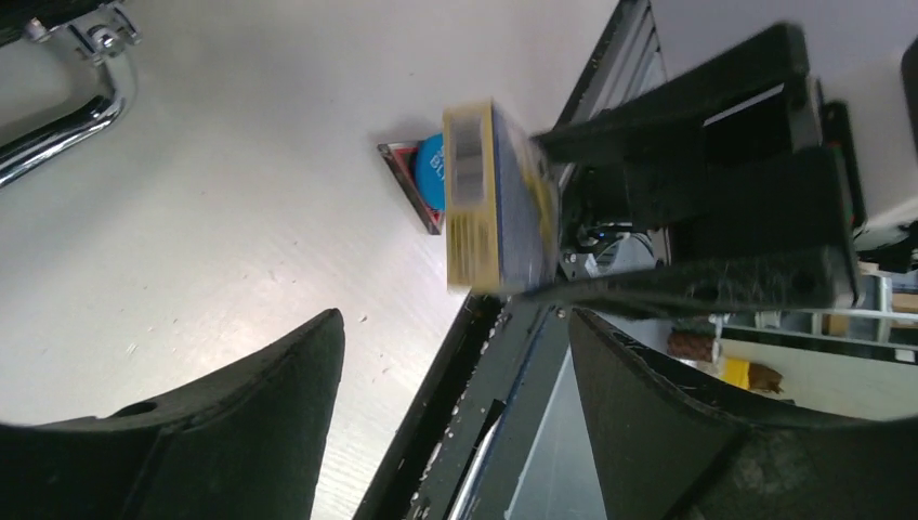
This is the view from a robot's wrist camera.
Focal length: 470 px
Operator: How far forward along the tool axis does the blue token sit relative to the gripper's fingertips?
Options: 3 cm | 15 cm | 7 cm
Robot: 15 cm
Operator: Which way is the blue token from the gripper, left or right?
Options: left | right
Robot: left
